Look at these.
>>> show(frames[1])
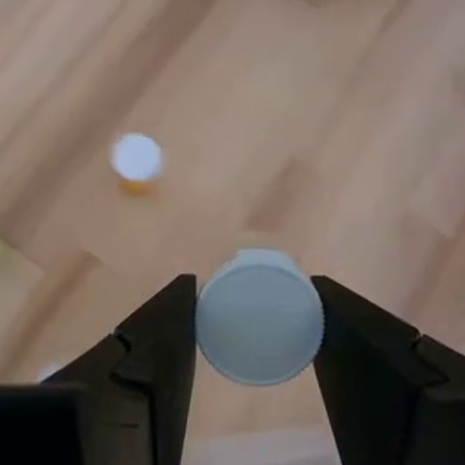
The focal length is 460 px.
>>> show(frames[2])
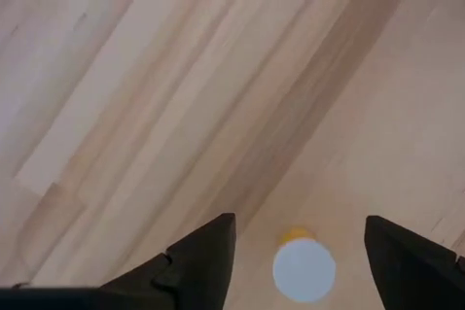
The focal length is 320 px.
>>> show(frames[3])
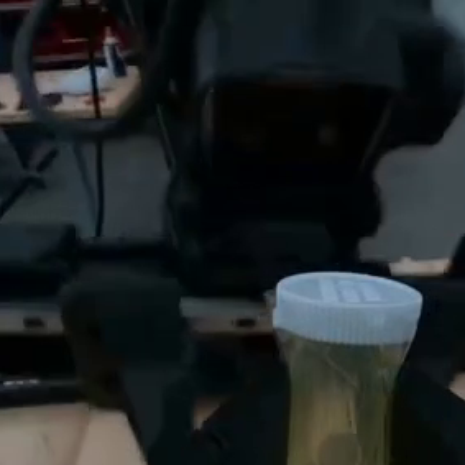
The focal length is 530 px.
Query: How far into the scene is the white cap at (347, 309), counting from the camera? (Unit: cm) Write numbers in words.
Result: Ten centimetres.
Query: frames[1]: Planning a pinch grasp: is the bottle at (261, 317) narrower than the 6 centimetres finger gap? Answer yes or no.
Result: Yes.
